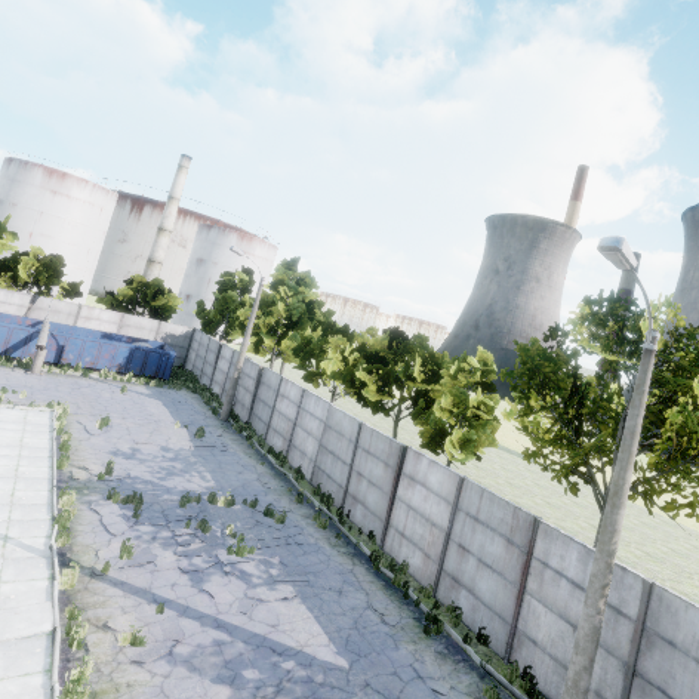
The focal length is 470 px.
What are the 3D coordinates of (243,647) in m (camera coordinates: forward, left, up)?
(11.50, 2.24, -6.50)

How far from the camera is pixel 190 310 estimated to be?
7536 cm

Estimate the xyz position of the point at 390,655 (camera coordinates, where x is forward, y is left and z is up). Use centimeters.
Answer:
(1227, -107, -732)

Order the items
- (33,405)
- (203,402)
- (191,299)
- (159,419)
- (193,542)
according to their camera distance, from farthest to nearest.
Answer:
(191,299)
(203,402)
(159,419)
(33,405)
(193,542)

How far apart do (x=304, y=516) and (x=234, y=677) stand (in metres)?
8.52

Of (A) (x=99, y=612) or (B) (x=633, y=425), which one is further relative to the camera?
(A) (x=99, y=612)

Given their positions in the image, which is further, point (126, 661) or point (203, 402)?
point (203, 402)

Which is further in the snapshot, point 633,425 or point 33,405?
point 33,405

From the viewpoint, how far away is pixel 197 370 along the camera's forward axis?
41.0m

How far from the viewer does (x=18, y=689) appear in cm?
942

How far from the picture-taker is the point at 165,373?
121ft

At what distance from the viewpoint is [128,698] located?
31.7ft

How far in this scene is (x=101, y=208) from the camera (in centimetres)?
6663

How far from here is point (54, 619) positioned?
36.1 ft

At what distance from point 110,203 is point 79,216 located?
17.3ft

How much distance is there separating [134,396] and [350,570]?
20415 millimetres

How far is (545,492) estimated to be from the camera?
3149 cm

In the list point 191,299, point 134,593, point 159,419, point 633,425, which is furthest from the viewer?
point 191,299

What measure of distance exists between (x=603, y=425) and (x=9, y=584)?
1561 centimetres

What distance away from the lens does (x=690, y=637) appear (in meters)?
9.48

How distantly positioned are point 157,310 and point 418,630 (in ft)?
127

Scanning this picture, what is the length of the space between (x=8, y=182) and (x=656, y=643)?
75.9 m

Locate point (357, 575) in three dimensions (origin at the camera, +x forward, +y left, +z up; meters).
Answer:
(15.65, -0.36, -6.95)
